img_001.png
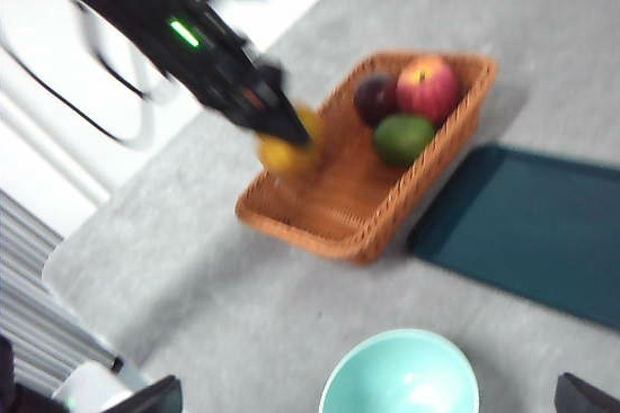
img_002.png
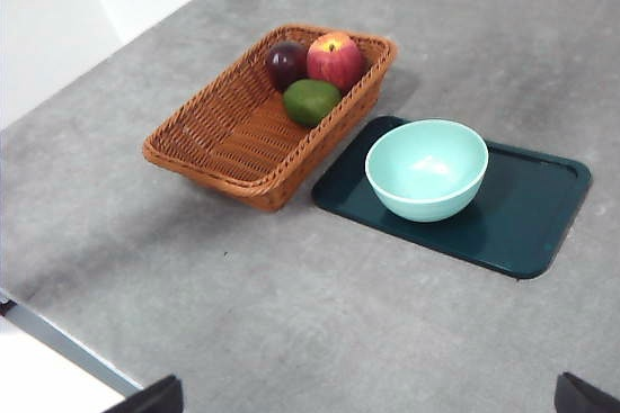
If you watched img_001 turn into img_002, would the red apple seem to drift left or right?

Left

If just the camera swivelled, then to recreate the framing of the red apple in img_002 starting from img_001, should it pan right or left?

Right

